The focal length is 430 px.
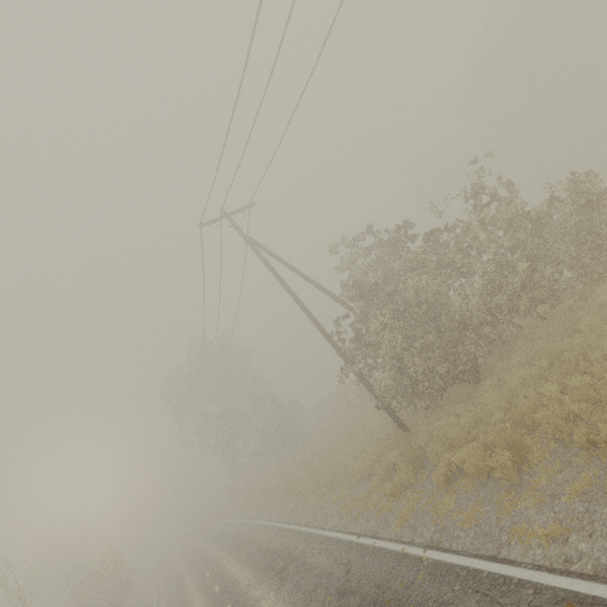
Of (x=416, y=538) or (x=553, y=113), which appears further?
(x=553, y=113)

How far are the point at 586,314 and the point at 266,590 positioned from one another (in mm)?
13155

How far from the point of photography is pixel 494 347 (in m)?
15.6

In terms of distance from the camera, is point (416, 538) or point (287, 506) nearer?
point (416, 538)

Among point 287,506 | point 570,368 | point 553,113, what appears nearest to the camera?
point 570,368

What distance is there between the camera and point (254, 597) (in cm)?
1462

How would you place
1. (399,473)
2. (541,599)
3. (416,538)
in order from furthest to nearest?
(399,473) > (416,538) > (541,599)

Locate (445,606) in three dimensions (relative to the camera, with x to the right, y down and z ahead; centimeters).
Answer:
(232, 488, 670)

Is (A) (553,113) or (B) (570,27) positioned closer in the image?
(B) (570,27)

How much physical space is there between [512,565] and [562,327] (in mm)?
8207

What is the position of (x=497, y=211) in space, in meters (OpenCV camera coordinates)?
(6.37, -2.97, 13.30)

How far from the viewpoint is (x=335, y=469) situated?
71.1 feet

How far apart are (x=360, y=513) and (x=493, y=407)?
566cm

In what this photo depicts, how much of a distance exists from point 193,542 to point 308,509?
30.9m

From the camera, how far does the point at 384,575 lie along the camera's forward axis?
903 centimetres

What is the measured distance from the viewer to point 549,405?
350 inches

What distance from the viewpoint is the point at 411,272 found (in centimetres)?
1478

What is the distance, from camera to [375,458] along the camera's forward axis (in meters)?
17.5

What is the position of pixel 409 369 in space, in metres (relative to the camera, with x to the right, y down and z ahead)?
(4.03, 2.49, 15.56)

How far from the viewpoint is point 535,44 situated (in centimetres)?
3359

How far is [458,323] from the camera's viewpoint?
14.2 meters

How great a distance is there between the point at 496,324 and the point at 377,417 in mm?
11273
